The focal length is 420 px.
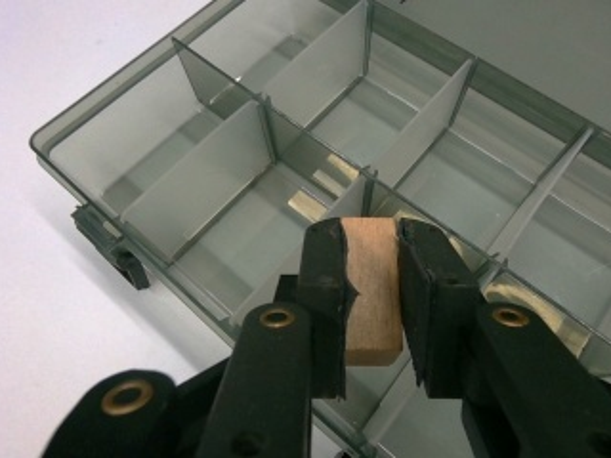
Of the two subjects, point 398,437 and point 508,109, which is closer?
point 398,437

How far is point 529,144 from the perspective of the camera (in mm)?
172

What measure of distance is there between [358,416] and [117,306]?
0.099 meters

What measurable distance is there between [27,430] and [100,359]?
0.100 ft

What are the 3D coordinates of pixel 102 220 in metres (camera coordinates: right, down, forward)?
(-0.064, -0.003, 0.136)

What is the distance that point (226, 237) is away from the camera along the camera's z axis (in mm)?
171

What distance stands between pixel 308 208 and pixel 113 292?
0.083 metres

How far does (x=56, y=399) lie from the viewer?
0.152 metres

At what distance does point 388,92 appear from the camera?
194mm

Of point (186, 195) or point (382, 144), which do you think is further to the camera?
point (382, 144)

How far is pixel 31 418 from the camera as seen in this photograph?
0.150 m

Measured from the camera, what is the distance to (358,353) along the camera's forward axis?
90 millimetres

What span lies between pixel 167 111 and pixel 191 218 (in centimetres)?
5.3

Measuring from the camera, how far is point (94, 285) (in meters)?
0.168

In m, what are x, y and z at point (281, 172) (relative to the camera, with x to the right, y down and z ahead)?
(-0.010, -0.024, 0.181)

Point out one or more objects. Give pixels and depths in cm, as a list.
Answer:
- small wooden block [373,294]: 9.3 cm
- box [247,180]: 17.6 cm

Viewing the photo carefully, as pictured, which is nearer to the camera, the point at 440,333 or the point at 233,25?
the point at 440,333

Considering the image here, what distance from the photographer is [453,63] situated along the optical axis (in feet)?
0.515
